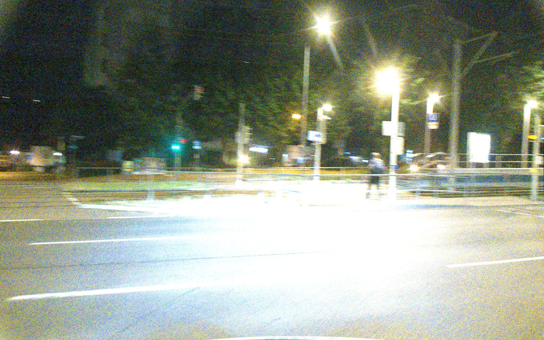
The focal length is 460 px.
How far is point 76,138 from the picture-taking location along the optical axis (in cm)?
4334

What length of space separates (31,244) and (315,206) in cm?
750

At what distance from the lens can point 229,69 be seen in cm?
4520

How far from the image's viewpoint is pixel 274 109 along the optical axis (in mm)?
42360

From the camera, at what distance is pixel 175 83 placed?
146 ft

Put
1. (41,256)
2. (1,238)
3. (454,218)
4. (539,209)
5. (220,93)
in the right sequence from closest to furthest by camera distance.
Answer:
1. (41,256)
2. (1,238)
3. (454,218)
4. (539,209)
5. (220,93)

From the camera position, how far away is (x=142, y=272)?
6100 mm

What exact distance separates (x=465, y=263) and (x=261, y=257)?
320cm

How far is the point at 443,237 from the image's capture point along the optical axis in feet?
30.7

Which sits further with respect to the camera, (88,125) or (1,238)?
(88,125)

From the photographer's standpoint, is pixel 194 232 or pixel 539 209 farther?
pixel 539 209

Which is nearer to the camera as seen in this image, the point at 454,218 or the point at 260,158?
the point at 454,218

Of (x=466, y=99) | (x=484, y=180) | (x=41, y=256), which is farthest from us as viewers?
(x=466, y=99)

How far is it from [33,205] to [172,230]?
7.01 metres

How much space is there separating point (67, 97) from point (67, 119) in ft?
7.42

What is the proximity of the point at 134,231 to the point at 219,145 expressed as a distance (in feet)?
144

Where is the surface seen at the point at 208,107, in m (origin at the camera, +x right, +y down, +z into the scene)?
(-6.39, -5.40, 43.23)

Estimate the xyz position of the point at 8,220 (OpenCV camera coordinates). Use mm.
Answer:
(-6045, 1149, 10323)

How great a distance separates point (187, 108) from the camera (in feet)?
146

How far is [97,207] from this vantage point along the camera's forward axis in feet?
43.2

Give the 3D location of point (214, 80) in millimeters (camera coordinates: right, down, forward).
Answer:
(-5873, -7885, 43365)

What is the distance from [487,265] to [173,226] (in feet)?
20.3

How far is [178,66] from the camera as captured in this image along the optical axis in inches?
1780
